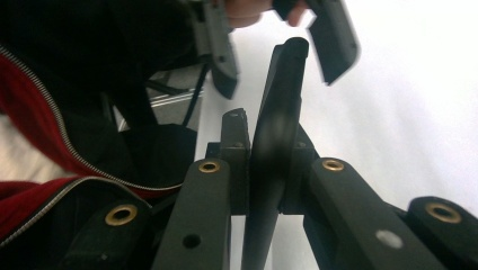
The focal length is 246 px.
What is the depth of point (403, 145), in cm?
24.0
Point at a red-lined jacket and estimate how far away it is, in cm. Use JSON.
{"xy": [45, 119], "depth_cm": 24.5}
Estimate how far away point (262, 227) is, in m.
0.091
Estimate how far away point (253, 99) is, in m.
0.334
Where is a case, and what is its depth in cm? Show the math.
Location: (273, 169)
Opposite edges: (252, 149), (291, 157)
Span in the image = √((291 - 252)² + (157 - 149)²) = 40 px
Physical span ≈ 1.2 cm
Distance from the camera = focal length × physical span / span in the image = 246 × 1.2 / 40 = 7.4 cm
